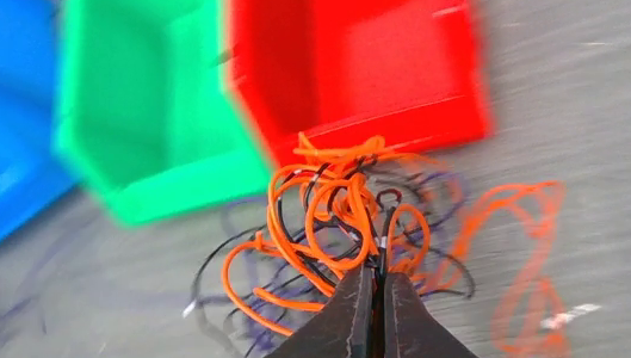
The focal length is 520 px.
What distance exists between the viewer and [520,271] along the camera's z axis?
0.820 ft

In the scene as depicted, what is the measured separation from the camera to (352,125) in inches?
10.70

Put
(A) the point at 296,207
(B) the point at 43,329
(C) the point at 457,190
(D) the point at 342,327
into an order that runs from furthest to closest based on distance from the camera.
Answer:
(B) the point at 43,329 > (A) the point at 296,207 > (C) the point at 457,190 > (D) the point at 342,327

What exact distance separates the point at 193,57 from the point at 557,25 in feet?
0.839

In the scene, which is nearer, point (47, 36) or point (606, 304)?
point (606, 304)

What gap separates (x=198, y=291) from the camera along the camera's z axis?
346mm

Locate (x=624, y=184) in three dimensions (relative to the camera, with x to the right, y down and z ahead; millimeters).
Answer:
(153, 2, 237)

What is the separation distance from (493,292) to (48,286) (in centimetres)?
33.6

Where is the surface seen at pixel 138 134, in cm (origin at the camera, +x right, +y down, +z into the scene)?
(-11.6, -2.9, 36.9)

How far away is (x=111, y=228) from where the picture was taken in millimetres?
401

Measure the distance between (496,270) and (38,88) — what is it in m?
0.362

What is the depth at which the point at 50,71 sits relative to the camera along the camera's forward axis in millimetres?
454

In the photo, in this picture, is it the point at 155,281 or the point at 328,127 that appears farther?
the point at 155,281

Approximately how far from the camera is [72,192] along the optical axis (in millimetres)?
432

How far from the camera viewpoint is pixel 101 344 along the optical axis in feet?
1.227

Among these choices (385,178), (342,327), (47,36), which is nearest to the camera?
(342,327)

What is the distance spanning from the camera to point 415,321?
9.9 cm

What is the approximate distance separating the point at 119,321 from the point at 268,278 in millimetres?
123

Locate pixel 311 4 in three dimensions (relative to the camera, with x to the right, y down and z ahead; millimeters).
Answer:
(-1, -117, 361)

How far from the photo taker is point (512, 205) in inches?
10.30

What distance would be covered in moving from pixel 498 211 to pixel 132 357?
0.259 metres

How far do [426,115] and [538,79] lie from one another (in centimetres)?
7.2

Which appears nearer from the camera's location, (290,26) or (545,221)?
(545,221)
